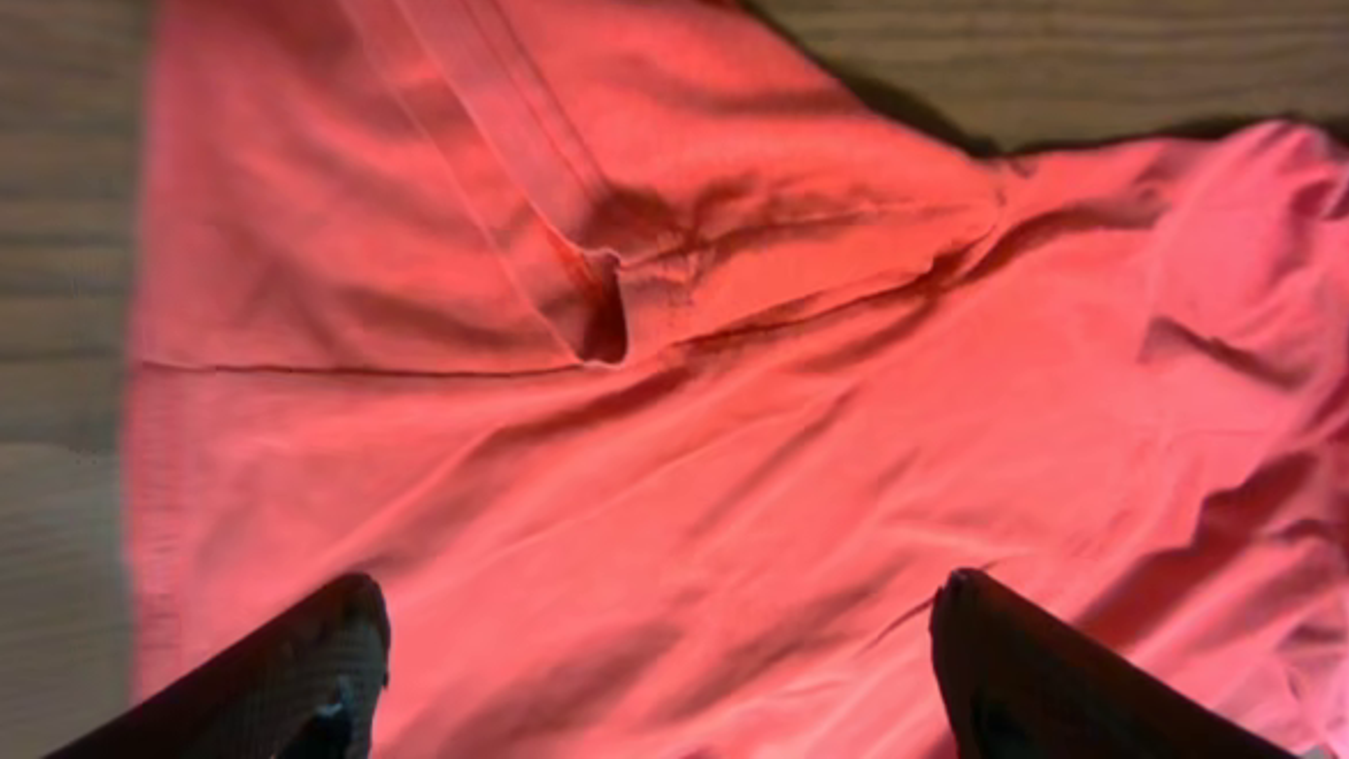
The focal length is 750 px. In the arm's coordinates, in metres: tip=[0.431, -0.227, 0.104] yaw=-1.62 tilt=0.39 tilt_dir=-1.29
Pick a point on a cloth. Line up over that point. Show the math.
Cloth: at (628, 355)
Spot straight below the gripper: (507, 351)
Offset right in the picture ~ 0.029 m
Offset up in the picture ~ -0.003 m
Picture right, in the arm's axes = (cos(yaw), sin(yaw)) = (cos(-1.62), sin(-1.62)) = (-0.049, -0.999)
Picture up, in the arm's axes = (-sin(yaw), cos(yaw)) = (0.999, -0.049)
Move = offset right * picture right + offset up * picture up = 0.029 * (-0.049, -0.999) + (-0.003) * (0.999, -0.049) = (-0.004, -0.029) m
Goal = tip + move = (0.431, -0.227) + (-0.004, -0.029) = (0.427, -0.256) m
Length of the move = sqrt((-0.004)**2 + (-0.029)**2) = 0.029 m
Lined up before moving (within 0.02 m)? 0.029 >= 0.02, so no
